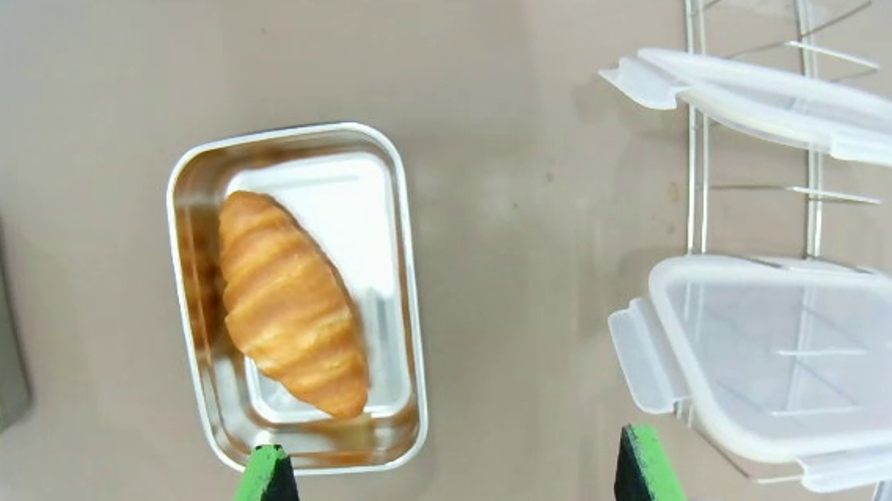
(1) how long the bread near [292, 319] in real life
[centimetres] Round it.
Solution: It comes to about 14 centimetres.
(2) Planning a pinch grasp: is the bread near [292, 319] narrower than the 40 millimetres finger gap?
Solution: No.
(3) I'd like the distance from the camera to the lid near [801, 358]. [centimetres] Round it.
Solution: It's about 25 centimetres away.
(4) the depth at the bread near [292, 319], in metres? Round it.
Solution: Roughly 0.29 metres.
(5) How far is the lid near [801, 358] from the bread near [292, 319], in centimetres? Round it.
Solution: Roughly 26 centimetres.
